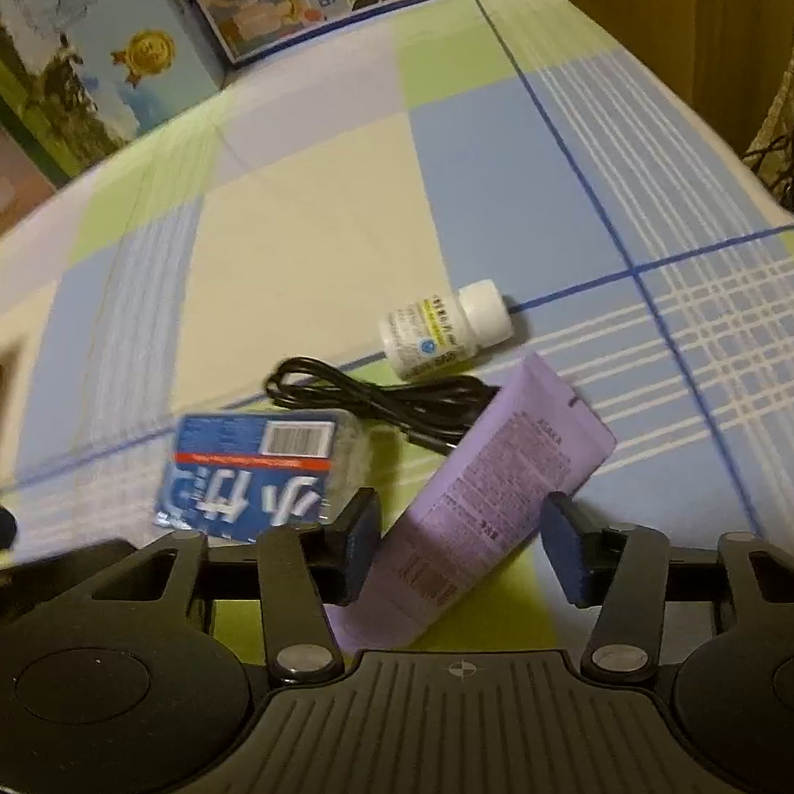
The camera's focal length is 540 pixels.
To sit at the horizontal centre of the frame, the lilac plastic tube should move left.
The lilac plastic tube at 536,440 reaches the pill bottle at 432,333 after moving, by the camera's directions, 3.5 cm left, 3.6 cm up and 2.9 cm forward.
